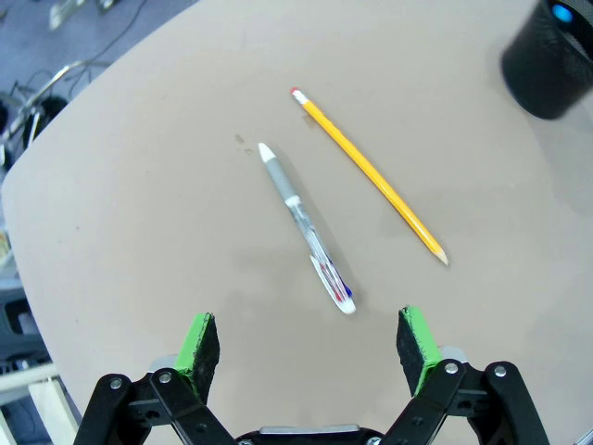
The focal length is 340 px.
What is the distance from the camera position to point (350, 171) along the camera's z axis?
9.71 inches

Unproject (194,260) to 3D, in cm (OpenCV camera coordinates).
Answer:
(-8.2, 2.7, 26.3)

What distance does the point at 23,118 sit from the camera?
1.23m

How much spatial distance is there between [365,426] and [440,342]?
0.09 metres

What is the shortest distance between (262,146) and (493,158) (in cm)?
18.2

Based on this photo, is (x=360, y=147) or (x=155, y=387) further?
(x=360, y=147)

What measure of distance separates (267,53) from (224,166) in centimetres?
10.7

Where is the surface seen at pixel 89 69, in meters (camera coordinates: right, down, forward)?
(-1.016, -0.772, 1.303)

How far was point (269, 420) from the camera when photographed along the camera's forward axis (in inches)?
9.61

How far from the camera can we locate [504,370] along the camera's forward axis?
85 millimetres

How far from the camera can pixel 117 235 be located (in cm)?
27.7

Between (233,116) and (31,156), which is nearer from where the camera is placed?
(233,116)

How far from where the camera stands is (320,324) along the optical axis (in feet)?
0.80

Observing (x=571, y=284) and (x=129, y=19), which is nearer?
(x=571, y=284)

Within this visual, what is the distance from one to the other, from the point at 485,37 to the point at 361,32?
11.6cm

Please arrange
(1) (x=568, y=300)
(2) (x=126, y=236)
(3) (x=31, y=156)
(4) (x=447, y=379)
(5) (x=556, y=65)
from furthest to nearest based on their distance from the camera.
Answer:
1. (3) (x=31, y=156)
2. (2) (x=126, y=236)
3. (1) (x=568, y=300)
4. (5) (x=556, y=65)
5. (4) (x=447, y=379)

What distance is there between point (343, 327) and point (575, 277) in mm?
204

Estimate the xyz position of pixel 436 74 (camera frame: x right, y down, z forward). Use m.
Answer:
(0.116, -0.125, 0.240)

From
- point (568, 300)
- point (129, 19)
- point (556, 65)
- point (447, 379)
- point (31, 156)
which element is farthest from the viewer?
point (129, 19)

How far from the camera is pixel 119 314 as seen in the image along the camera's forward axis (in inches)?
10.76

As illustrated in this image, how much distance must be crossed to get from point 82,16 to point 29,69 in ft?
1.56

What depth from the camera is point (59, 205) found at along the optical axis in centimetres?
29.3

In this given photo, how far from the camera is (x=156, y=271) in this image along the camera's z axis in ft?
0.88
